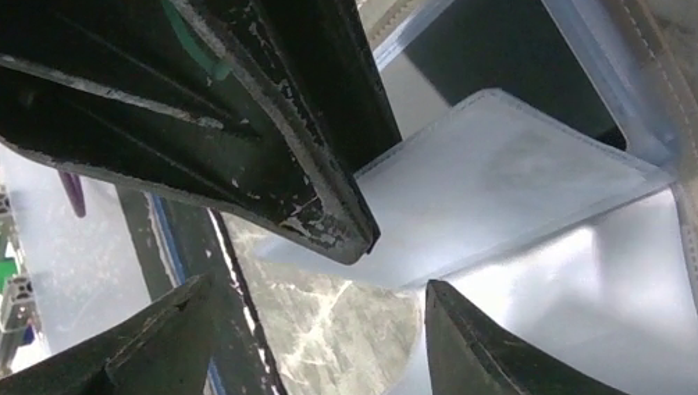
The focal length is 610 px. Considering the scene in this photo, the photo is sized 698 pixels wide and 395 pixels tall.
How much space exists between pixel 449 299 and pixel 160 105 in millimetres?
69

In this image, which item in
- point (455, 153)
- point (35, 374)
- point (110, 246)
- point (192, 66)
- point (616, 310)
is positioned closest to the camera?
point (35, 374)

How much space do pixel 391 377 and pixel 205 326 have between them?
0.117 meters

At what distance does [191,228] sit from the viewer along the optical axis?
0.355m

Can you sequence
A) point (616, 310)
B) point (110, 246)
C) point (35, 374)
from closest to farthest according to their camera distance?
point (35, 374), point (616, 310), point (110, 246)

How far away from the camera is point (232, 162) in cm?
12.2

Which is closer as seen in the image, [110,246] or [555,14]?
[555,14]

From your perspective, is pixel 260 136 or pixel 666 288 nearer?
pixel 260 136

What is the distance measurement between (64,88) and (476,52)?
9.7cm

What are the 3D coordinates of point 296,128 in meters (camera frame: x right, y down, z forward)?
(-0.009, -0.012, 0.107)

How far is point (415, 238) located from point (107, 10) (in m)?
0.101

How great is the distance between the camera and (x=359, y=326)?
245 mm

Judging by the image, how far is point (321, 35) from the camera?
0.124 m

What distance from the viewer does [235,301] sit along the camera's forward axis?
32.4 centimetres

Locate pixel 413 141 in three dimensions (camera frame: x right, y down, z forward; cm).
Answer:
(1.4, -1.2, 12.8)

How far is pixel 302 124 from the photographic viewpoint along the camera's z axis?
0.355ft

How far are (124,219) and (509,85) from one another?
34.8 centimetres

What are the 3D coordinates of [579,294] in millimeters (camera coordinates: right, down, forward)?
(64, 27, 167)

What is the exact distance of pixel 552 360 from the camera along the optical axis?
0.092m

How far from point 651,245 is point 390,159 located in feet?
0.233

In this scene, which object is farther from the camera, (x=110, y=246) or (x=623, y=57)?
(x=110, y=246)

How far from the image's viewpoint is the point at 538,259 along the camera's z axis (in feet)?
0.577

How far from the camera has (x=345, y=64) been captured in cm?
12.6
